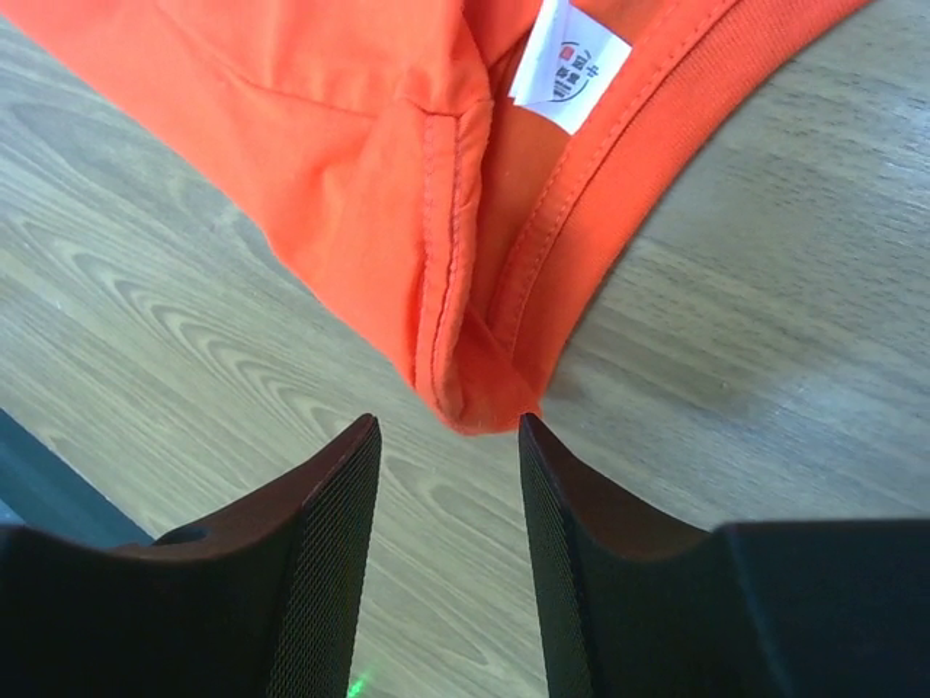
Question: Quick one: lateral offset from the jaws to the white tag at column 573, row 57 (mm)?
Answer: 32 millimetres right

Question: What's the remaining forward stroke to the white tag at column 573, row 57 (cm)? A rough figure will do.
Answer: 7 centimetres

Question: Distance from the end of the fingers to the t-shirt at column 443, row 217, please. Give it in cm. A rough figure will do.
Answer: 5 centimetres

